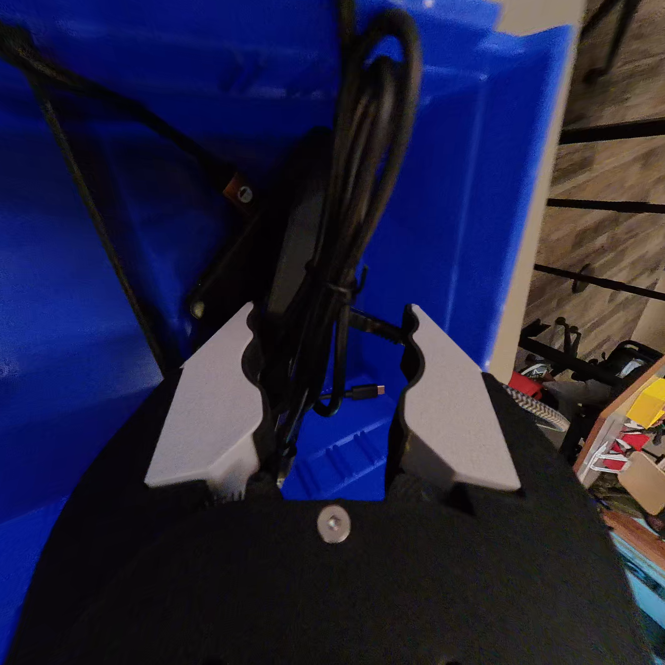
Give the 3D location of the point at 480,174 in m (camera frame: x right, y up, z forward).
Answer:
(0.064, 0.068, 0.120)

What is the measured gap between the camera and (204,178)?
0.139 meters

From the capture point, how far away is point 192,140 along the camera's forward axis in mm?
129

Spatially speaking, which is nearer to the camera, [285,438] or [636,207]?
[285,438]

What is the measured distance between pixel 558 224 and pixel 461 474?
2.339 meters

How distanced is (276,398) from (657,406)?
230.9 cm

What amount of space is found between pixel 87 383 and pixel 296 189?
15.2cm

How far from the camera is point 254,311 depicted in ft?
0.403

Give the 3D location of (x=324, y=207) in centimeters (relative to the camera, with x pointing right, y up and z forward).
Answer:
(-0.3, 4.4, 9.9)

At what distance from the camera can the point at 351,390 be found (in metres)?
0.224

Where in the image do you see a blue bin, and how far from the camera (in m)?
(467, 180), 0.125 m

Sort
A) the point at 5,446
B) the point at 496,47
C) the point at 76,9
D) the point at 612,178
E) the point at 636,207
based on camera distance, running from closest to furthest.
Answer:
the point at 76,9 → the point at 496,47 → the point at 5,446 → the point at 636,207 → the point at 612,178

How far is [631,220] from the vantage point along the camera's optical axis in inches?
89.67

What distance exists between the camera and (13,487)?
0.511ft

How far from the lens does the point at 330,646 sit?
0.037 m

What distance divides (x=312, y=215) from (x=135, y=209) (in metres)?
0.083

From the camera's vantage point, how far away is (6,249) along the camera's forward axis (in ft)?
0.380

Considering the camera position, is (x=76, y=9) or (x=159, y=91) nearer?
(x=76, y=9)
